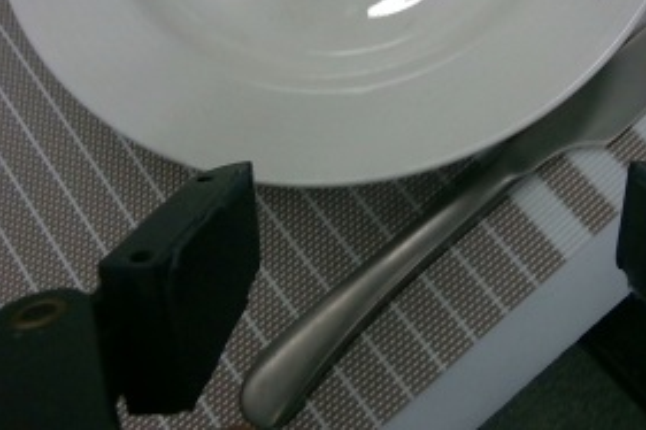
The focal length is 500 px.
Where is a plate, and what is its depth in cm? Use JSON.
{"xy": [320, 28], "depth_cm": 17.7}
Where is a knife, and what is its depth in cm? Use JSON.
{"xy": [612, 102], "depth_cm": 17.2}
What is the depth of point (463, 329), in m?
0.159
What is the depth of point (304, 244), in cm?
16.7
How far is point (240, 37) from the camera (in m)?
0.171
